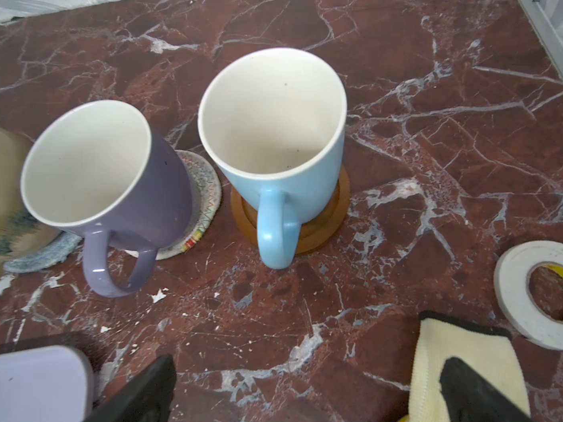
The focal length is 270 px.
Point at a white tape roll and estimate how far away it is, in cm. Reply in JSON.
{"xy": [552, 295], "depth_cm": 20.4}
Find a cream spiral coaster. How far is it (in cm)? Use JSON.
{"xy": [204, 197], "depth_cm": 25.7}
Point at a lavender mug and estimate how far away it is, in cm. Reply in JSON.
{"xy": [105, 173], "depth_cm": 22.4}
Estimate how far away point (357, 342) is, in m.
0.208
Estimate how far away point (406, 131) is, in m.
0.267
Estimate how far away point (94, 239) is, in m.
0.166
